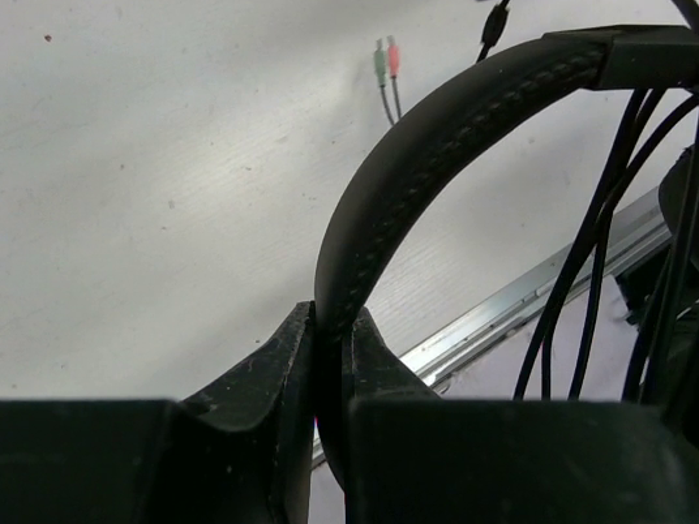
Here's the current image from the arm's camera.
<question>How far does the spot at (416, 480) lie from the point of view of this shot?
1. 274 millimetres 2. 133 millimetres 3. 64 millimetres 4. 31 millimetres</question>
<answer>4</answer>
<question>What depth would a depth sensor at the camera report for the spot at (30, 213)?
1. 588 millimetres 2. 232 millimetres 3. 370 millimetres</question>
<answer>3</answer>
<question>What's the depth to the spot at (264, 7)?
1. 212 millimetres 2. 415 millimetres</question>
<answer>2</answer>
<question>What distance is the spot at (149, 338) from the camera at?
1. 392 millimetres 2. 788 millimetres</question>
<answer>1</answer>
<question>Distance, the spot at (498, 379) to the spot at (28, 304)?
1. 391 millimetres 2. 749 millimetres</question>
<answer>1</answer>
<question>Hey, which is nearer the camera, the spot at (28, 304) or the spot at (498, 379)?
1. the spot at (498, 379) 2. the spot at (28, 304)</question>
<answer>2</answer>
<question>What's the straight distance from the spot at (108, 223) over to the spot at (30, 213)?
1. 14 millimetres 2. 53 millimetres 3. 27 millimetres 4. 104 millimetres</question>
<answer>2</answer>
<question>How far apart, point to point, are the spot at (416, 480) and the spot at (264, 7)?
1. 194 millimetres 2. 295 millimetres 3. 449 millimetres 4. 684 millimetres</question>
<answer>3</answer>
